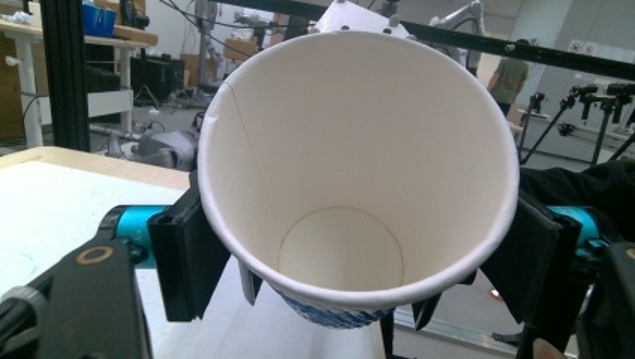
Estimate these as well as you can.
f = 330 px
The surface at (123, 65) is more remote from the camera than the surface at (345, 72) by 255 cm.
Looking at the surface at (345, 231) and the surface at (497, 272), the one further back is the surface at (345, 231).
The distance between the lens and the surface at (59, 154) is 56 cm.
Of the surface at (530, 29) and the surface at (252, 109), the one with the larger depth is the surface at (530, 29).
The surface at (497, 272) and the surface at (123, 65) sit about 319 cm from each other.
